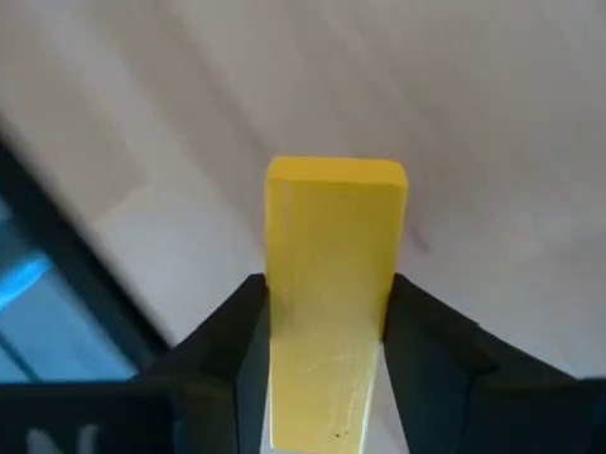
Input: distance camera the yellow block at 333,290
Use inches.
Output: 3.6 in
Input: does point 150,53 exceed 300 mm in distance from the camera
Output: No
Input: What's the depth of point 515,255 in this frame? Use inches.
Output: 4.5 in
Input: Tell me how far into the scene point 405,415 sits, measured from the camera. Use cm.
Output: 8.6 cm
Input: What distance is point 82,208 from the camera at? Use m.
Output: 0.159 m
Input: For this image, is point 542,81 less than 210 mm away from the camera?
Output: Yes
